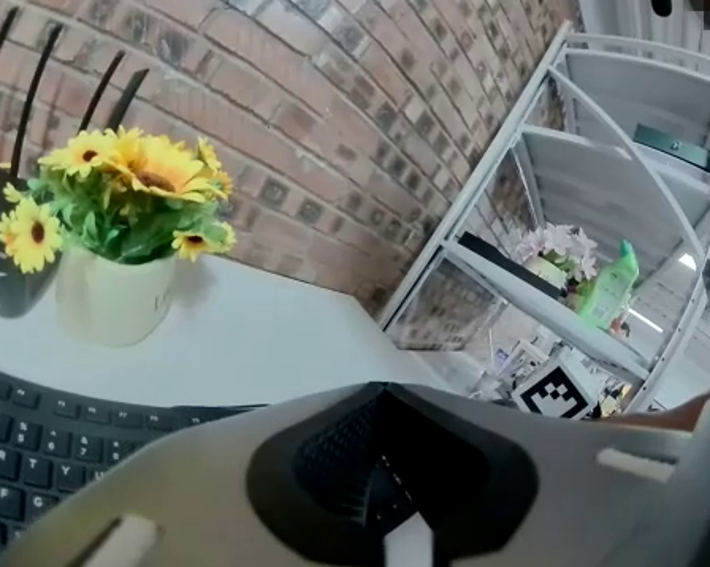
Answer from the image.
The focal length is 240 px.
If I'm looking through this camera, how far away is pixel (246, 342)?
(A) 55.2 centimeters
(B) 109.6 centimeters
(C) 27.8 centimeters
(D) 14.0 centimeters
(C) 27.8 centimeters
If I'm looking through this camera, how far away is pixel (252, 320)?
(A) 18.6 centimeters
(B) 32.1 centimeters
(B) 32.1 centimeters
If I'm looking through this camera, how far away is pixel (268, 54)?
(A) 26.4 centimeters
(B) 13.1 centimeters
(A) 26.4 centimeters
If I'm looking through this camera, how far away is pixel (474, 68)?
(A) 197.9 centimeters
(B) 432.7 centimeters
(C) 41.4 centimeters
(D) 90.5 centimeters
(C) 41.4 centimeters
